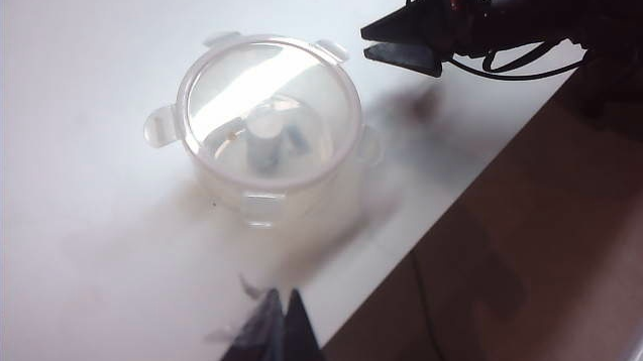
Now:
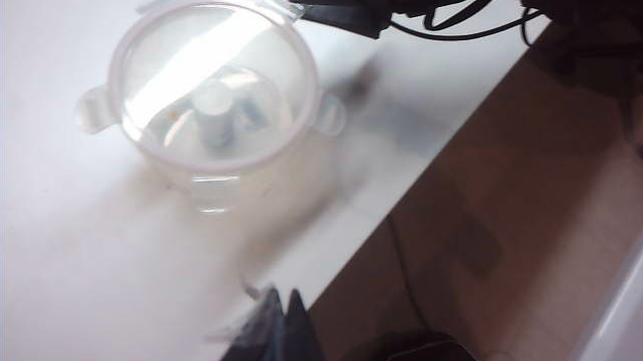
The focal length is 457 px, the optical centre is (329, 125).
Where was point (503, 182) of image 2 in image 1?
[528, 223]
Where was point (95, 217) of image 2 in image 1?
[147, 228]
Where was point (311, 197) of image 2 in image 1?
[347, 221]
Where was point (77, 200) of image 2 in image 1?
[131, 211]
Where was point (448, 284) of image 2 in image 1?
[470, 325]
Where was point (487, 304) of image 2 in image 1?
[509, 348]
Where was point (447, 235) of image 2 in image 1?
[470, 274]
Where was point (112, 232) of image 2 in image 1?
[162, 243]
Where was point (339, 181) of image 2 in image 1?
[374, 207]
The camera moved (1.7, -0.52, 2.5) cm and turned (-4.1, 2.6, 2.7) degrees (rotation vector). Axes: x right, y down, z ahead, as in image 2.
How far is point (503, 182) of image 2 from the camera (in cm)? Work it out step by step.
In image 1: (528, 223)
Lens distortion: small
Corrected for the turn = (528, 223) rotated by (4.1, -2.6, -2.7) degrees = (505, 179)
Disparity in y = 179 − 182 = -3 px, too small to triangulate
Depth ≈ 134.5 cm
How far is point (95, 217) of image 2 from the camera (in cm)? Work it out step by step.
In image 1: (147, 228)
Lens distortion: small
Corrected for the turn = (147, 228) rotated by (4.1, -2.6, -2.7) degrees = (130, 205)
Disparity in x = 130 − 95 = 35 px
Pixels from centre = 130 − 329 = -199 px
Depth = (focal length × move right − pixels from centre × move ahead) / disparity = (457 × 1.7 − (-199) × 2.5) / 35 = (776.9 − (-497.5)) / 35 = 1274.4 / 35 = 36.4 cm
